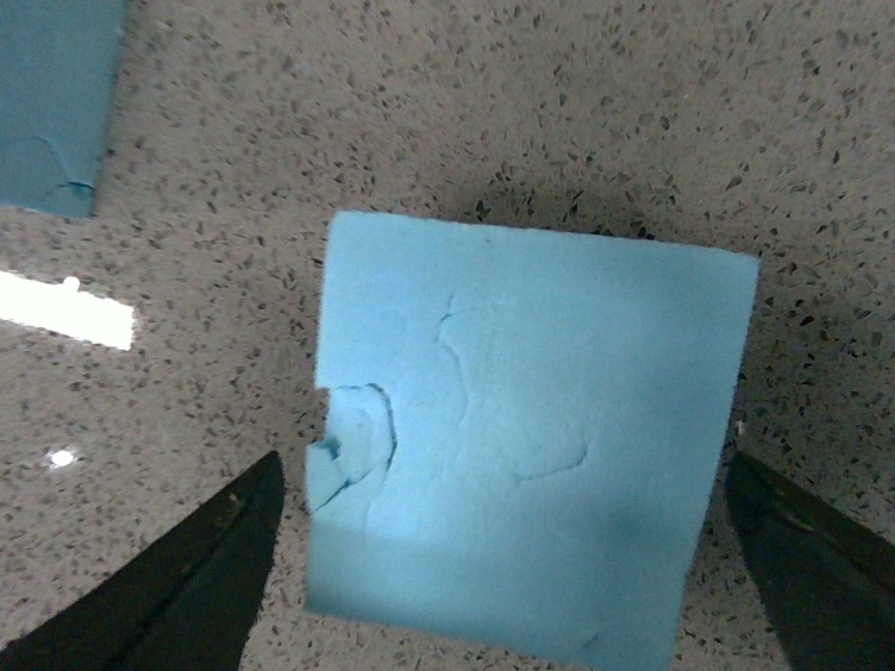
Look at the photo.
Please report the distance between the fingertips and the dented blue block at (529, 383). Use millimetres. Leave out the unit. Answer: 28
